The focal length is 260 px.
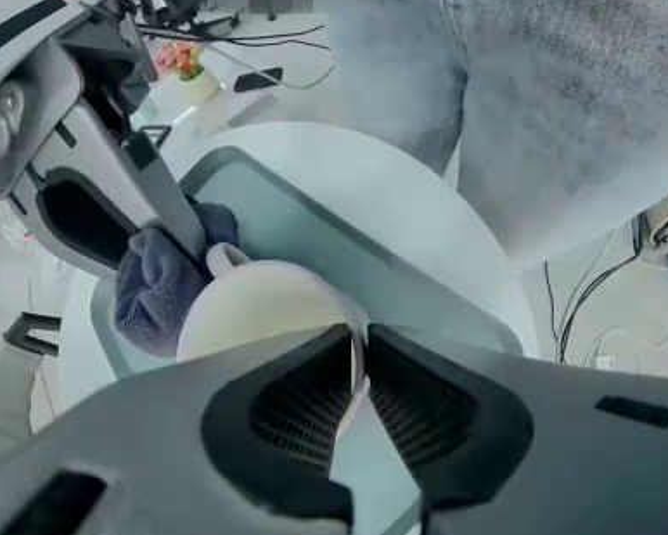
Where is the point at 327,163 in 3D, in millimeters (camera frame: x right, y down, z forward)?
(-7, -97, 232)

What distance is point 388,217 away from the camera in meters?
0.21

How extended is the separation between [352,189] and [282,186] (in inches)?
2.60

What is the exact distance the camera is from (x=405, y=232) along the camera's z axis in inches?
8.07

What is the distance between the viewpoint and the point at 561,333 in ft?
2.75

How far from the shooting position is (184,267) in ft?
0.38

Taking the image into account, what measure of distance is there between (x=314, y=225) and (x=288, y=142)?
0.10 meters

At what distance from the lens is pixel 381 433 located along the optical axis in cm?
17.7

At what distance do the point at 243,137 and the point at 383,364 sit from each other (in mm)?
267

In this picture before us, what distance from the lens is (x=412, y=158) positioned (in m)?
0.22

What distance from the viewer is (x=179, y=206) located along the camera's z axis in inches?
4.77

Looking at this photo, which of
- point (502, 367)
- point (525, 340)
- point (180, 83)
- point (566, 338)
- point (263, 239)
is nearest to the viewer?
point (502, 367)

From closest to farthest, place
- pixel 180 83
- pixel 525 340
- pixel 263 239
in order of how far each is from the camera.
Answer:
pixel 525 340 → pixel 263 239 → pixel 180 83

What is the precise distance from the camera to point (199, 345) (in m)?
0.13

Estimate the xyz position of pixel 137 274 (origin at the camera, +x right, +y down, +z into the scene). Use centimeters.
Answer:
(-9.0, 0.7, 10.9)

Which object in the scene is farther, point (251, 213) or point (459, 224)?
point (251, 213)

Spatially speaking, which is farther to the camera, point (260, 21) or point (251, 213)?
point (260, 21)

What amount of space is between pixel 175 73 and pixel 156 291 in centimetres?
80.3

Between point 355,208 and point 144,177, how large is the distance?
0.518 feet

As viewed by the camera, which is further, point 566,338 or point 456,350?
point 566,338

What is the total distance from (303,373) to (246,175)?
8.67 inches

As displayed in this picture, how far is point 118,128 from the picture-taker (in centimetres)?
8.7

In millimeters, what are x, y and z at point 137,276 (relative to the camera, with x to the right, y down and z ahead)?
(-90, 8, 109)
